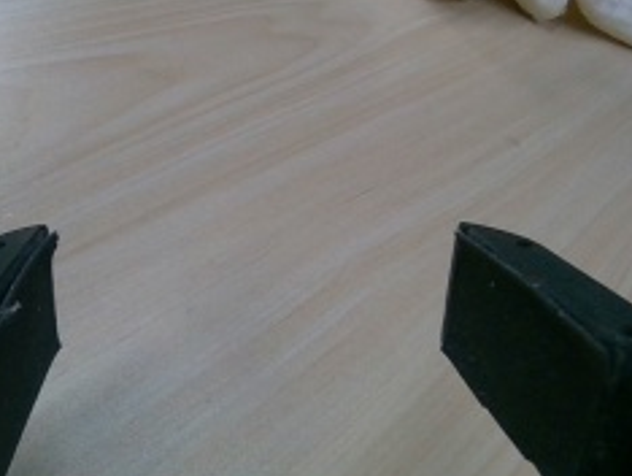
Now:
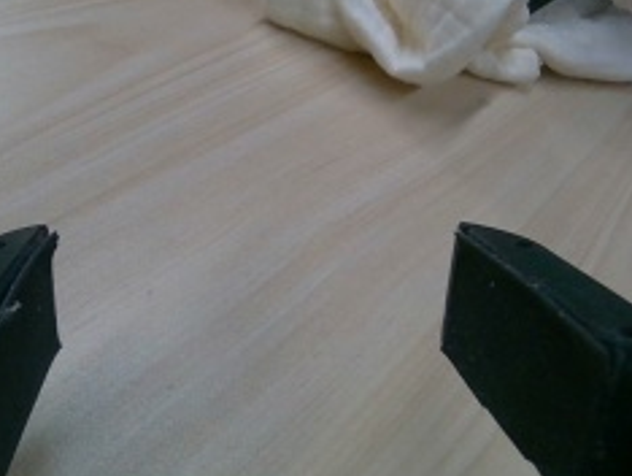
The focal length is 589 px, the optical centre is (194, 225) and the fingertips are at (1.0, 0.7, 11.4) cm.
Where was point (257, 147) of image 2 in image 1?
[296, 175]
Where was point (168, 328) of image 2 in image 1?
[206, 345]
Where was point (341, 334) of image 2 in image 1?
[371, 358]
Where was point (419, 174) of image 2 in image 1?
[451, 207]
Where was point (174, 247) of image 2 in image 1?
[214, 267]
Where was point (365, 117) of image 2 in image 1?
[403, 150]
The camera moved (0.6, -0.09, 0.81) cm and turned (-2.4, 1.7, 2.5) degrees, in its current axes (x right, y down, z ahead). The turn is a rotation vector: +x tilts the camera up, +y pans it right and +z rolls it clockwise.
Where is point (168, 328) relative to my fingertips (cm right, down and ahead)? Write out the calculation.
Match in image 1: (206, 345)
Lens distortion: small
Without the rotation = (206, 345) rotated by (2.4, -1.7, -2.5) degrees = (193, 319)
Shift in x = 193 - 168 = 25 px
Pixels from centre = 193 - 194 = -1 px
Depth = (focal length · move right - pixels from centre · move ahead) / shift = (589 · 0.6 - (-1) · 0.81) / 25 = (353.4 - (-0.81)) / 25 = 354.21 / 25 = 14.2 cm
Right of the camera = (x - centre x) · depth / focal length = (168 - 194) · 14.2 / 589 = -0.6 cm
Down from the camera = (y - centre y) · depth / focal length = (328 - 225) · 14.2 / 589 = 2.5 cm
Offset = (right, down, depth) - fingertips = (-0.6, 2.5, 14.2) - (1.0, 0.7, 11.4) = (-1.6, 1.8, 2.8) cm
Between the fingers? no
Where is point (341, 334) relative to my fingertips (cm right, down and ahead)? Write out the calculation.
Match in image 1: (371, 358)
Lens distortion: small
Without the rotation = (371, 358) rotated by (2.4, -1.7, -2.5) degrees = (356, 324)
Shift in x = 356 - 341 = 15 px
Pixels from centre = 356 - 194 = 162 px
Depth = (focal length · move right - pixels from centre · move ahead) / shift = (589 · 0.6 - 162 · 0.81) / 15 = (353.4 - 131.22) / 15 = 222.18 / 15 = 14.8 cm
Right of the camera = (x - centre x) · depth / focal length = (341 - 194) · 14.8 / 589 = 3.7 cm
Down from the camera = (y - centre y) · depth / focal length = (334 - 225) · 14.8 / 589 = 2.7 cm
Offset = (right, down, depth) - fingertips = (3.7, 2.7, 14.8) - (1.0, 0.7, 11.4) = (2.7, 2.0, 3.4) cm
Between the fingers? no
